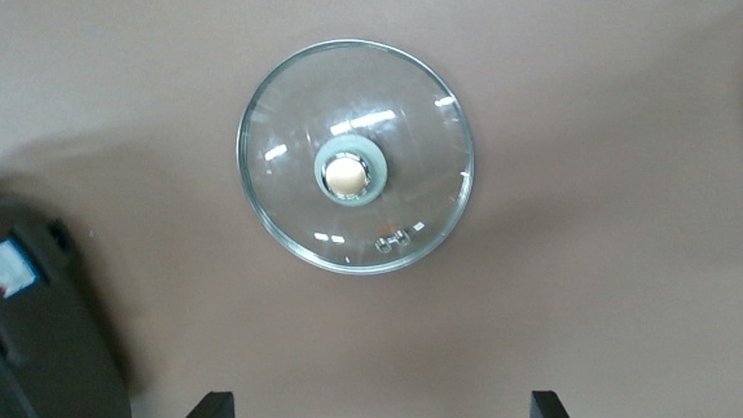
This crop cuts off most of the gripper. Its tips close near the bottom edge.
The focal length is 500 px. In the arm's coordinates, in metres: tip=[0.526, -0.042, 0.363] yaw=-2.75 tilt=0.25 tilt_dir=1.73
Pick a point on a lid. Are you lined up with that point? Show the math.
Lid: pixel (355, 140)
Going straight down, the gripper lands at: (425, 160)
Gap right in the picture ≈ -0.065 m
Gap up in the picture ≈ 0.026 m
Picture right, in the arm's axes = (cos(yaw), sin(yaw)) = (cos(-2.75), sin(-2.75)) = (-0.924, -0.382)
Picture up, in the arm's axes = (-sin(yaw), cos(yaw)) = (0.382, -0.924)
Move = gap right × picture right + gap up × picture up = -0.065 × (-0.924, -0.382) + 0.026 × (0.382, -0.924) = (0.070, 0.001) m
Goal = tip + move = (0.526, -0.042) + (0.070, 0.001) = (0.596, -0.041) m
Length of the move = √(0.070² + 0.001²) = 0.070 m
Lined up (within 0.02 m)? 0.070 ≥ 0.02, so no
